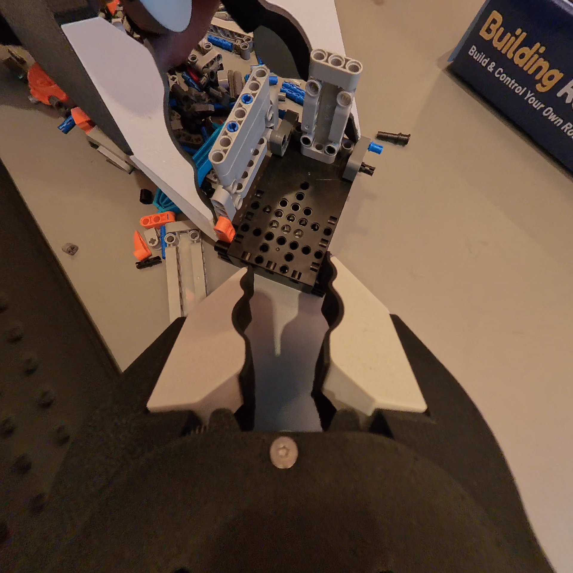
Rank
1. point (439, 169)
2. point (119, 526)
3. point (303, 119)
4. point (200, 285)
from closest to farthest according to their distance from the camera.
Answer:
point (119, 526), point (303, 119), point (200, 285), point (439, 169)

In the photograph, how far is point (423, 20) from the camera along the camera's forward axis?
21.4 centimetres

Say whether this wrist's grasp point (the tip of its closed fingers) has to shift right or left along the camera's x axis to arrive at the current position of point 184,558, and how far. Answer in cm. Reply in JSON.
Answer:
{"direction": "left", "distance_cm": 1.6}

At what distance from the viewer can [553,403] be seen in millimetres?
148

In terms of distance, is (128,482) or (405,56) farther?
(405,56)

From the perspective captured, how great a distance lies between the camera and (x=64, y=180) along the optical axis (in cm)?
18.4

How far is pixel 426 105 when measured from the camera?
19.5 centimetres

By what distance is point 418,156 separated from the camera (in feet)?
0.609

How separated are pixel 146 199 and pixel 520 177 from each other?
0.910 feet

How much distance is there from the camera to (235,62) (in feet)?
0.677

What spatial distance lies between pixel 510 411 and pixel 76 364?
26.2cm

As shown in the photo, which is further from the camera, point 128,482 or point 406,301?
point 406,301

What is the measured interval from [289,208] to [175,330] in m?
0.101

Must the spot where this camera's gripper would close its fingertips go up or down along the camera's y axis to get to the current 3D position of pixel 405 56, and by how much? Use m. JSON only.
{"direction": "up", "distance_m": 0.182}

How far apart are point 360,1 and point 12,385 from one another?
0.394 meters

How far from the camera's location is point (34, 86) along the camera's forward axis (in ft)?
0.609

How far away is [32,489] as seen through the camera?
0.123m

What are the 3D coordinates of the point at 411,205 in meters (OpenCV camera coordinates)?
(0.092, -0.060, 0.177)

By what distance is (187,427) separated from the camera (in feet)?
0.192

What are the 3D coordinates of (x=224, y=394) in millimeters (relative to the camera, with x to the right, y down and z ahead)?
(-17, 30, 67)

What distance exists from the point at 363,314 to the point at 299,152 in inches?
4.75

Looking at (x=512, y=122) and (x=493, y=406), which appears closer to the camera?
(x=493, y=406)

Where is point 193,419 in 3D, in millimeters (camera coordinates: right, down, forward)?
(-24, 34, 62)

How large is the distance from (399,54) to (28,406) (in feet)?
1.194

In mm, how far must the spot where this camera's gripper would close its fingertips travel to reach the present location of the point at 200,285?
60

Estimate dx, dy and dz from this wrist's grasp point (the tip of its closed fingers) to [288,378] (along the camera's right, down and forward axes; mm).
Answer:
(1, 73, 1)

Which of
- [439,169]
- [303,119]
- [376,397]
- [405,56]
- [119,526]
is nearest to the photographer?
[119,526]
